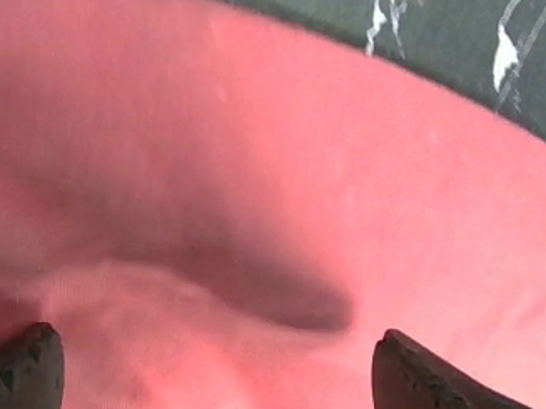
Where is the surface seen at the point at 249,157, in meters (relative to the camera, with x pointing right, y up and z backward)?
(-0.005, 0.010, -0.157)

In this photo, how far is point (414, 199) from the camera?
18.6 cm

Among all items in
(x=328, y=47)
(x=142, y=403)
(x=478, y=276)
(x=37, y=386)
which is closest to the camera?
(x=37, y=386)

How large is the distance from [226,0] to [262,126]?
28mm

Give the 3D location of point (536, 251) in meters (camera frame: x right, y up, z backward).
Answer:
(0.078, -0.014, -0.219)

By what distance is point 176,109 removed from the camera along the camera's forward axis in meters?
0.14

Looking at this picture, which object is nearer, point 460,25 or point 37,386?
point 37,386

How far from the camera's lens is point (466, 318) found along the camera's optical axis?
22.0 centimetres

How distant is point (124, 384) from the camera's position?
0.571ft

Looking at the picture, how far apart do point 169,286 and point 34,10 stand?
0.07 metres

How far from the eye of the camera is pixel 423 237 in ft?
0.63

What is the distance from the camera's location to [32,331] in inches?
5.30

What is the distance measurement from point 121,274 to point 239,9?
6.2cm

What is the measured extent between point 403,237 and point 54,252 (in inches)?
3.54

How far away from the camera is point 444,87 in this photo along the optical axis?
0.585 ft

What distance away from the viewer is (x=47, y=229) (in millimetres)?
142

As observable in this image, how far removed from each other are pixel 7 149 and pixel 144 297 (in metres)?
0.05

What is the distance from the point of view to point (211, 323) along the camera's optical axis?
17.5 centimetres

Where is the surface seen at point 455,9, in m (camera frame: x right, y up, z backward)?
(0.041, 0.044, -0.169)

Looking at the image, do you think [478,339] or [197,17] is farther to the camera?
[478,339]

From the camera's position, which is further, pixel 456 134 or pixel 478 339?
pixel 478 339

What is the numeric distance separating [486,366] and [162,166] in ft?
0.47

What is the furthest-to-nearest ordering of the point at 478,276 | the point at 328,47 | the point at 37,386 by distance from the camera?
the point at 478,276, the point at 328,47, the point at 37,386
